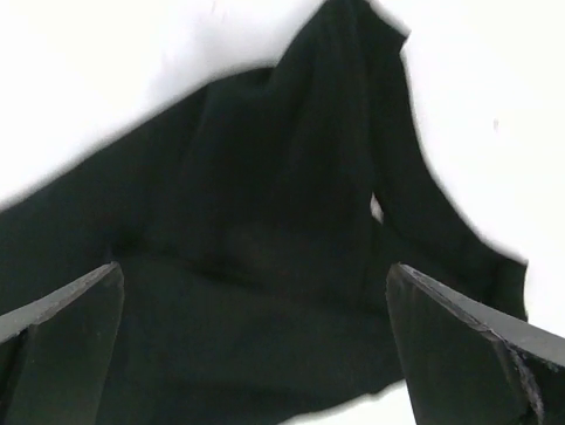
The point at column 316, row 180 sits 0.226 m from the camera.
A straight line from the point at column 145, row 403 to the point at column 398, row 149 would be 0.203 m long.
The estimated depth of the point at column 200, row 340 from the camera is 0.252 m.
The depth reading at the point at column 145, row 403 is 0.264 m.
